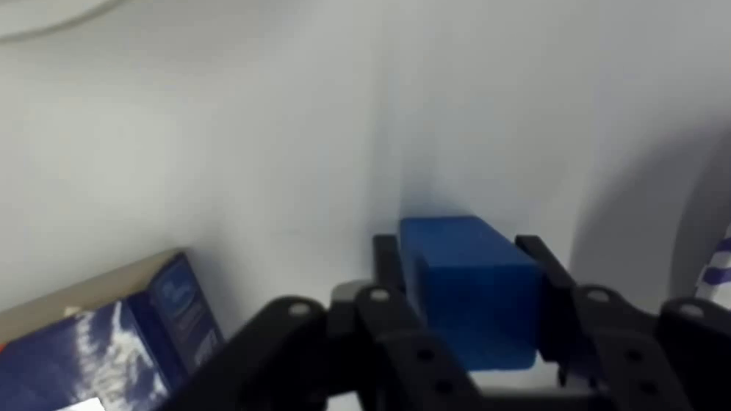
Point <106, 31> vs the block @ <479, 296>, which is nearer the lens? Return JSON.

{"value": "block @ <479, 296>"}

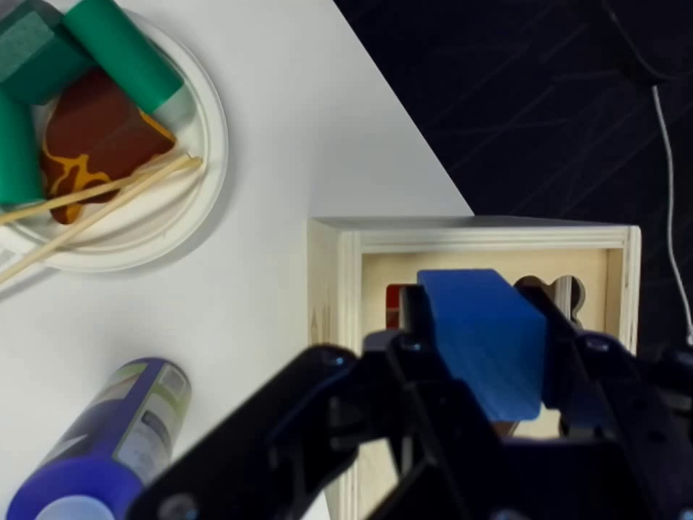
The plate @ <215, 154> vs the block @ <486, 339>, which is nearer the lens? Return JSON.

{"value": "block"}

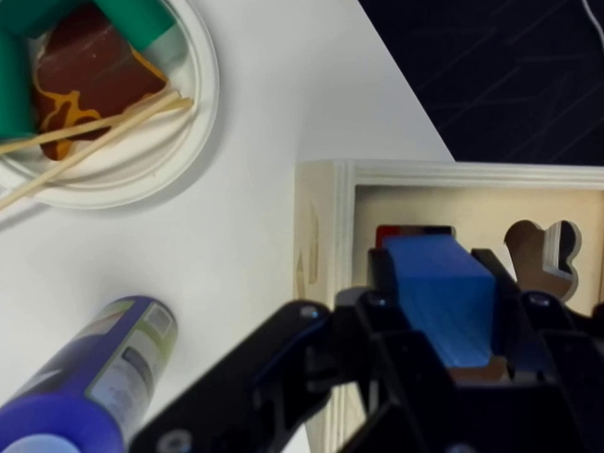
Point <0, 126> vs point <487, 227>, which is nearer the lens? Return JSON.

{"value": "point <487, 227>"}

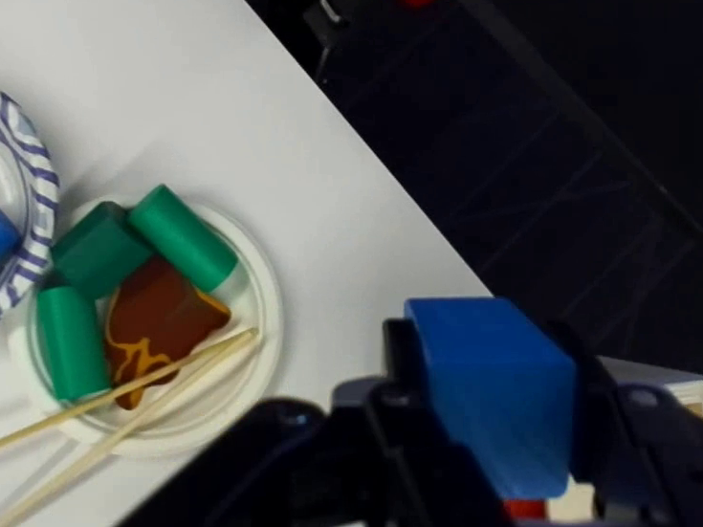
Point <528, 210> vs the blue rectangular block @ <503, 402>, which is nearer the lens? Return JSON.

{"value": "blue rectangular block @ <503, 402>"}

